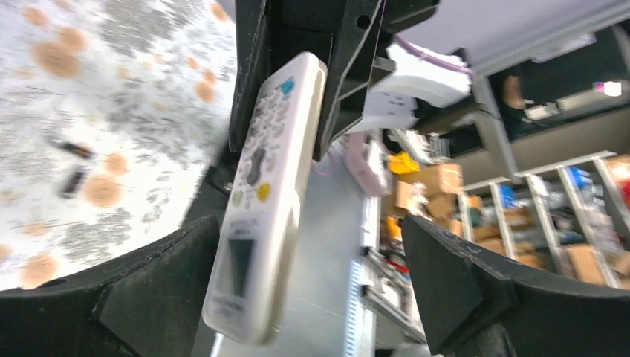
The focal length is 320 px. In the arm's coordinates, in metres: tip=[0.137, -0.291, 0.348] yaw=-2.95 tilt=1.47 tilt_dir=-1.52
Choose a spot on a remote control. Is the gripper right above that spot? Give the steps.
Remote control: at (244, 301)
Going straight down, the gripper lands at: (54, 299)
Error right in the image ≈ -0.028 m (as if seen from straight overhead; perspective puts the point's pixel right of the landing spot)
Error up in the image ≈ -0.038 m
Image right, in the arm's axes = (cos(yaw), sin(yaw)) = (cos(-2.95), sin(-2.95)) = (-0.982, -0.190)
Image up, in the arm's axes = (-sin(yaw), cos(yaw)) = (0.190, -0.982)
Move = error right · image right + error up · image up = -0.028 · (-0.982, -0.190) + (-0.038) · (0.190, -0.982) = (0.020, 0.043) m
New position = tip + move = (0.137, -0.291) + (0.020, 0.043) = (0.157, -0.248) m
Distance to move = √(0.020² + 0.043²) = 0.047 m
Lined up (within 0.02 m)? 0.047 ≥ 0.02, so no
